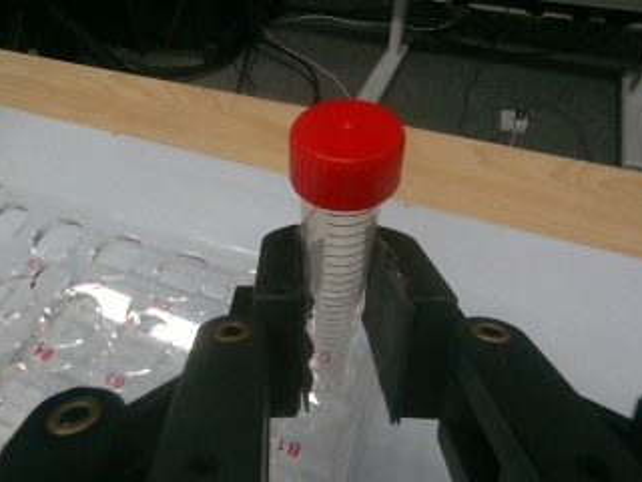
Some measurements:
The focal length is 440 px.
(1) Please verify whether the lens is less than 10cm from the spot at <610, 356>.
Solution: no
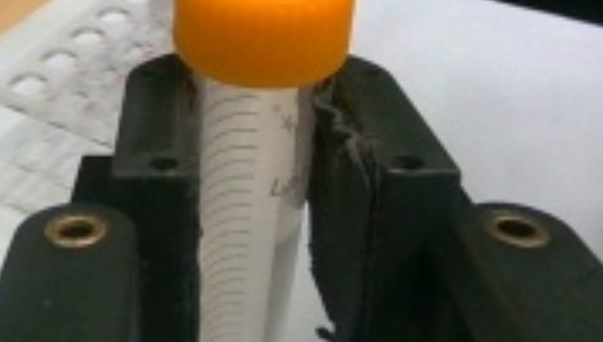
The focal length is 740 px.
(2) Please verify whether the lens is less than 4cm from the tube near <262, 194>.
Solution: no
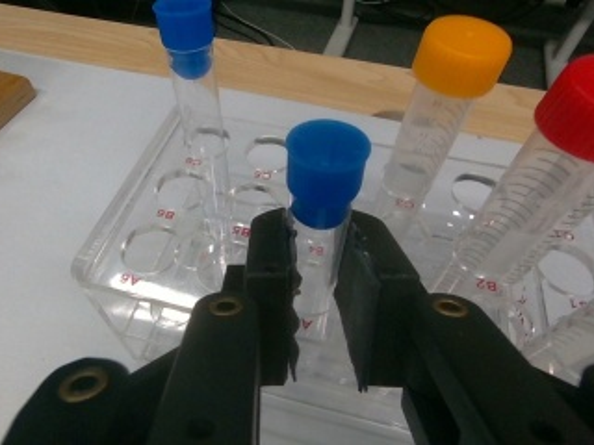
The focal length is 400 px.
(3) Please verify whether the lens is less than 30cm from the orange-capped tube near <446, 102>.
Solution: yes
